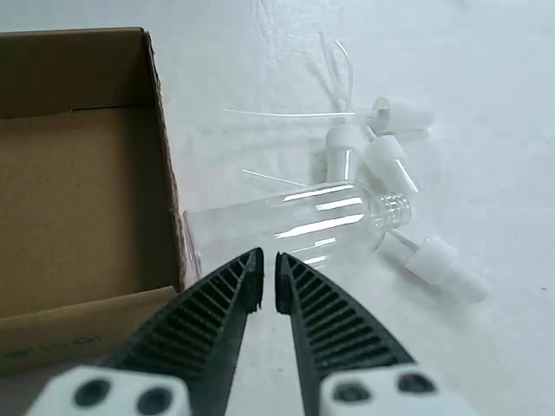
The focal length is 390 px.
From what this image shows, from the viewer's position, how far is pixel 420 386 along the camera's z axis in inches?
2.94

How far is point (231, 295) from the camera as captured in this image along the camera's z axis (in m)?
0.113

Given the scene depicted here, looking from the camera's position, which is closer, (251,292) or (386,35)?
(251,292)

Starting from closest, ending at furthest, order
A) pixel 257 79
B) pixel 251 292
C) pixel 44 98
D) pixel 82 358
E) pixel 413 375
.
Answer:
1. pixel 413 375
2. pixel 251 292
3. pixel 82 358
4. pixel 44 98
5. pixel 257 79

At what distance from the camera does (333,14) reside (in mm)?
339

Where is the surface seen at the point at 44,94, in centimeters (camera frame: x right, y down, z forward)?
(-13.5, -6.4, 22.0)

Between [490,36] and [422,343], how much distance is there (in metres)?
0.305

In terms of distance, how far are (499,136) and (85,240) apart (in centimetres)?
28.2

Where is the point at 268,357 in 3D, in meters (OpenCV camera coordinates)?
(-0.008, 0.069, 0.182)

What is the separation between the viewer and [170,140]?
0.783 ft

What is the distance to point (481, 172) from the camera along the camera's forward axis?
26.6 cm

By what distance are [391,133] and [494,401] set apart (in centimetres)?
16.9

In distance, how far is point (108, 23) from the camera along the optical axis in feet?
0.949

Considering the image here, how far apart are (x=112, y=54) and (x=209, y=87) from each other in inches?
2.92

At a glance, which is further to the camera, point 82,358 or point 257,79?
point 257,79

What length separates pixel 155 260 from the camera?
197 mm

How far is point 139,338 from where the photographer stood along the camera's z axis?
9.1 cm

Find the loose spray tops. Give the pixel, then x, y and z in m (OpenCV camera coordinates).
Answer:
[385,159], at (0.062, -0.030, 0.241)
